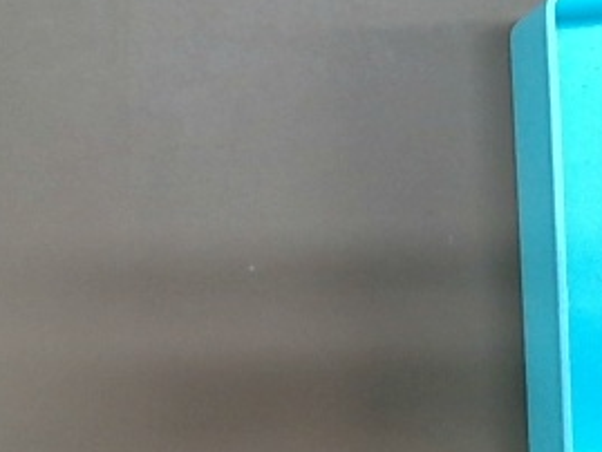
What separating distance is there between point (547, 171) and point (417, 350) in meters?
0.16

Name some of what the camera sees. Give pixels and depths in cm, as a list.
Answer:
- turquoise bin (542, 343): 50.5 cm

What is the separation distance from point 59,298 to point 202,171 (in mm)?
123

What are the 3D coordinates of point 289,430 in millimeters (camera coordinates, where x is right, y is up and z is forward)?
(-8, -132, 562)

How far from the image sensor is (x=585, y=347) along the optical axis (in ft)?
1.84

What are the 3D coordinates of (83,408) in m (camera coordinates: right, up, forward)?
(-0.141, -0.118, 0.555)

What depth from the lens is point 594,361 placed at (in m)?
0.56

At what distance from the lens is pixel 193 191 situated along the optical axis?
53.9 cm

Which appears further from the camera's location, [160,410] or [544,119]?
[160,410]

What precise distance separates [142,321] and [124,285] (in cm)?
2.6

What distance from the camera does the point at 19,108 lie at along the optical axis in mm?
528

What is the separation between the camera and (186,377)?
1.819ft

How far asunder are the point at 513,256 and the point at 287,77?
0.591 ft

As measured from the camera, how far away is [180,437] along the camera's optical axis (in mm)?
559

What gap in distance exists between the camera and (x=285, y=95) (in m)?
0.53

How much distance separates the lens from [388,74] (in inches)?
21.05
